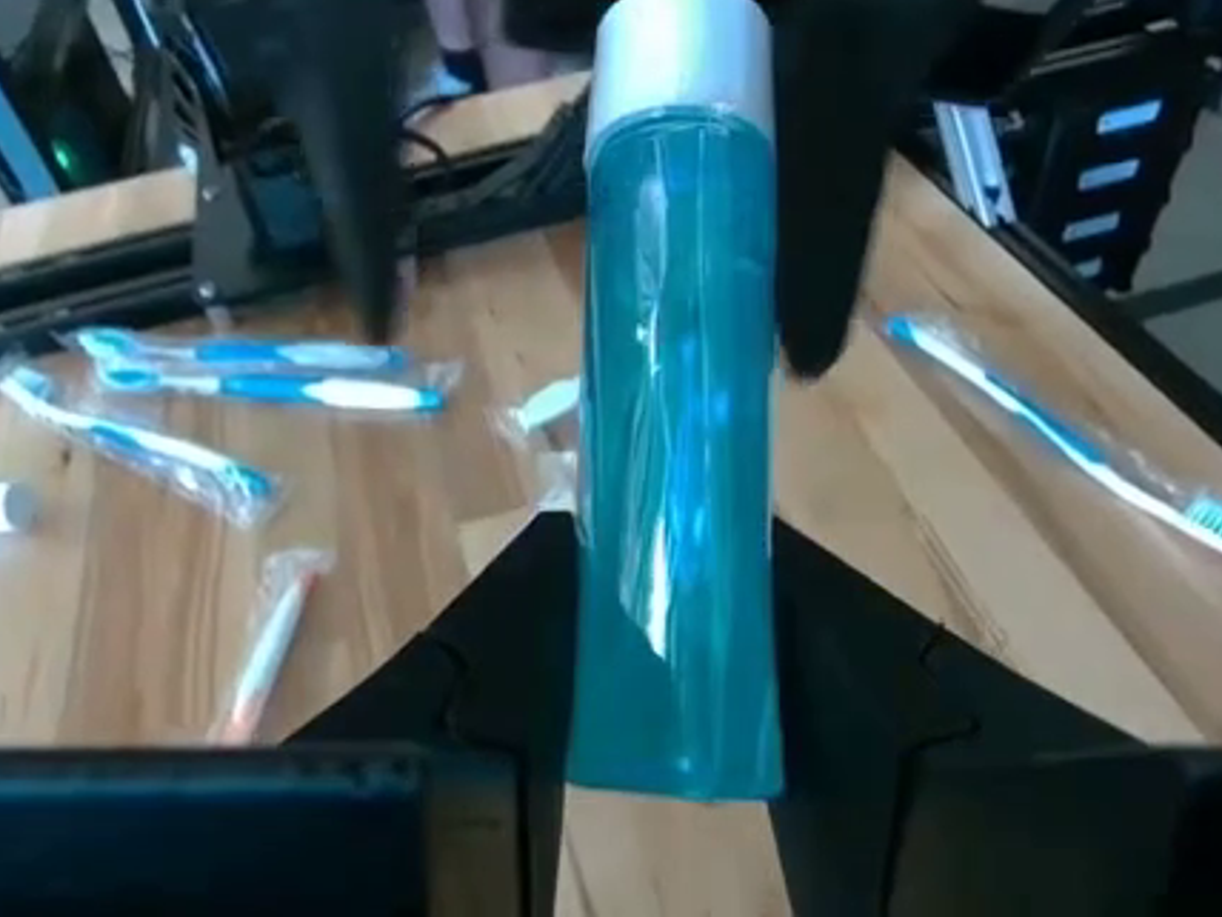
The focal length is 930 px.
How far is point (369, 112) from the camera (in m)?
0.11
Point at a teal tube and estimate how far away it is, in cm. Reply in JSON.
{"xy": [666, 432], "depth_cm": 8.8}
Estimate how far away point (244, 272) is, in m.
0.51
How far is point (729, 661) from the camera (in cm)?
8.1
